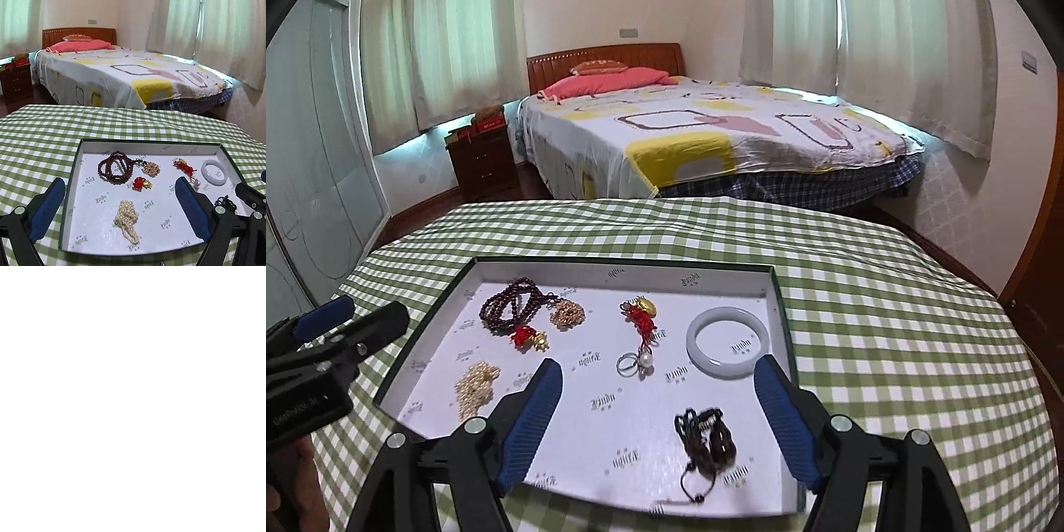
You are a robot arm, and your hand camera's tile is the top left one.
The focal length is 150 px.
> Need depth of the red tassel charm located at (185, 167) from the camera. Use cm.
28.4
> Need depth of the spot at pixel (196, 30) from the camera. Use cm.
136.9
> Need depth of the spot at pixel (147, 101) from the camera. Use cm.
55.9
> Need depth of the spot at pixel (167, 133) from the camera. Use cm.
37.6
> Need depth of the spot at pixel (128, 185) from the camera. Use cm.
24.6
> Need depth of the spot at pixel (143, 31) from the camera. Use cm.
196.4
